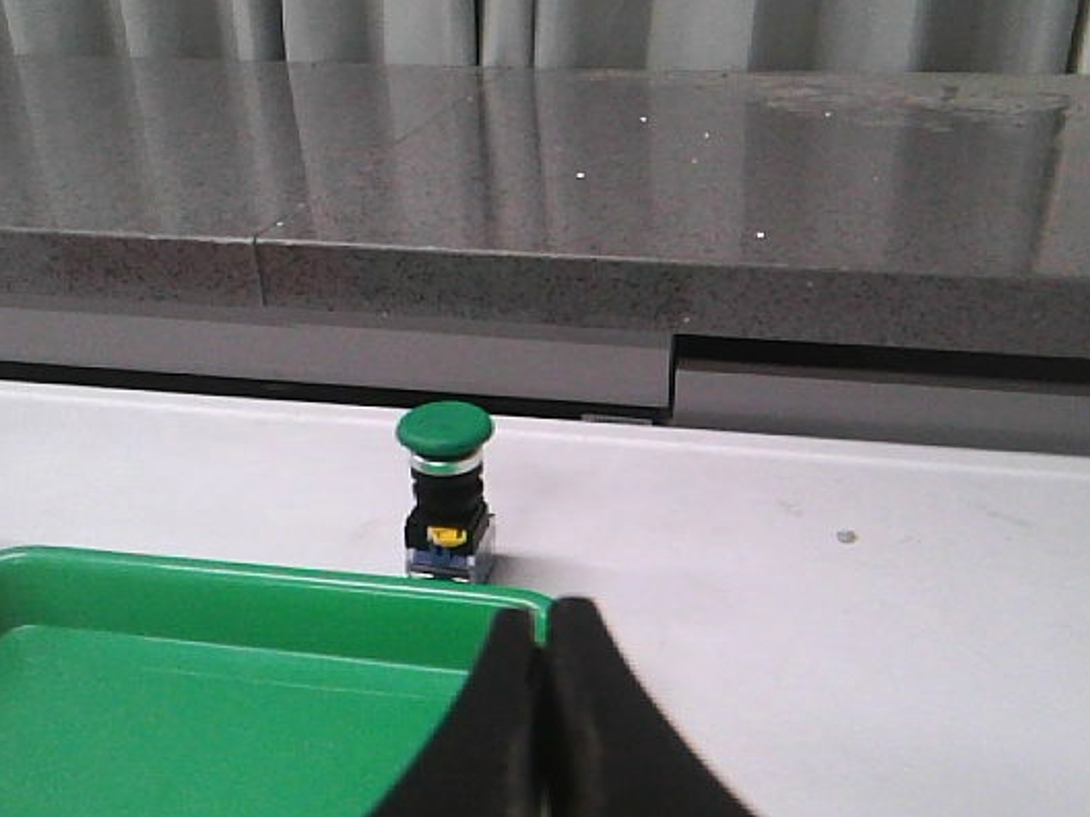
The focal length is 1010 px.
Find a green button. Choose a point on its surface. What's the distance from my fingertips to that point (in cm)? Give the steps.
Where the fingertips would meet: at (560, 682), depth ~ 11.7 cm
Green button: at (442, 432), depth ~ 39.4 cm
Forward = object depth - fingertip depth = 39.4 - 11.7 = 27.7 cm
Right of the fingertips ~ -3.8 cm
Down from the fingertips ~ -2.1 cm
Total distance = sqrt(forward**2 + right**2 + down**2) = sqrt(27.7**2 + (-3.8)**2 + (-2.1)**2) = 28.0 cm
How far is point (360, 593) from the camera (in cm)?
38.6
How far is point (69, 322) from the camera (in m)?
0.596
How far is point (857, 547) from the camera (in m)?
0.453
